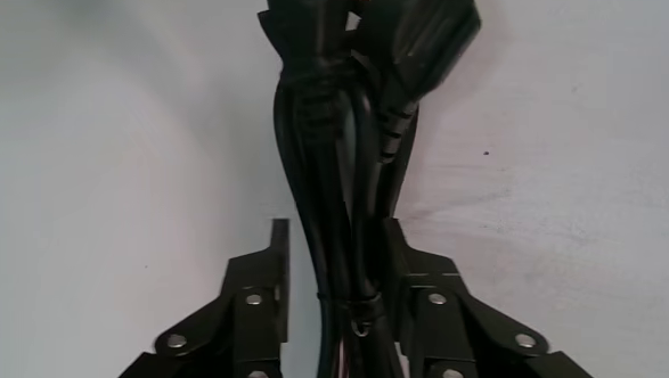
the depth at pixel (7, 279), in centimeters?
Roughly 24 centimeters.
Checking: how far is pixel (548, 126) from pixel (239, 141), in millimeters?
Roughly 105 millimeters.
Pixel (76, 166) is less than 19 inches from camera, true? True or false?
True.
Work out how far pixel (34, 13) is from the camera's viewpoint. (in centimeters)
Roughly 20 centimeters.
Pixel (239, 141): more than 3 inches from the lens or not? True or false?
True.
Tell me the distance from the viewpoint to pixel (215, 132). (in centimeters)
Roughly 19 centimeters.
